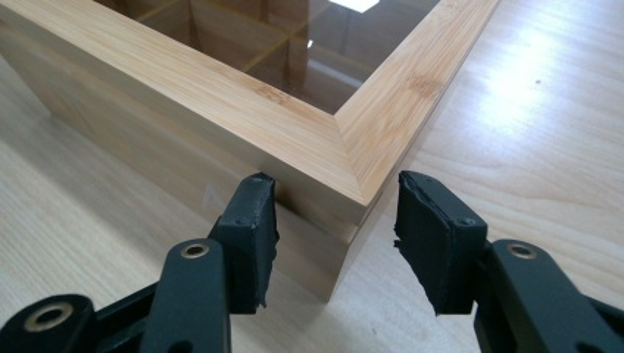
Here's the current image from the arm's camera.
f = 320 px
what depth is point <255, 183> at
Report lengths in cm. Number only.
8.3
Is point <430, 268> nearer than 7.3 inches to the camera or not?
yes
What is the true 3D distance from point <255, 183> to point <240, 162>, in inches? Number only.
0.4
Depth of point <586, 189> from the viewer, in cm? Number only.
20.7
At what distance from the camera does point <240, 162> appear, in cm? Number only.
9.1
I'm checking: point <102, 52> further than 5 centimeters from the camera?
yes
